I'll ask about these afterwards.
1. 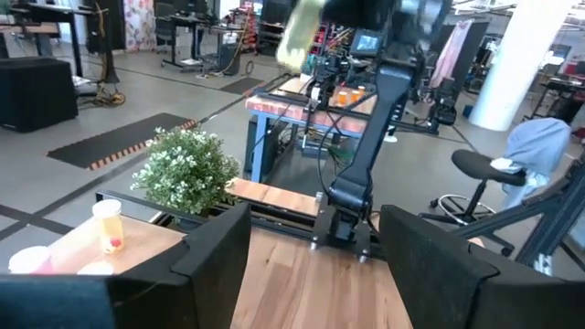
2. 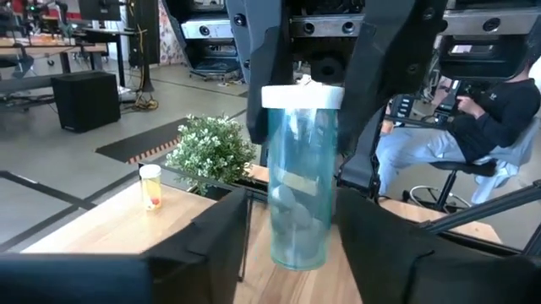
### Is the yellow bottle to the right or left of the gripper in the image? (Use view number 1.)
Left.

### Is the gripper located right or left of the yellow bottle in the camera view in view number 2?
Right.

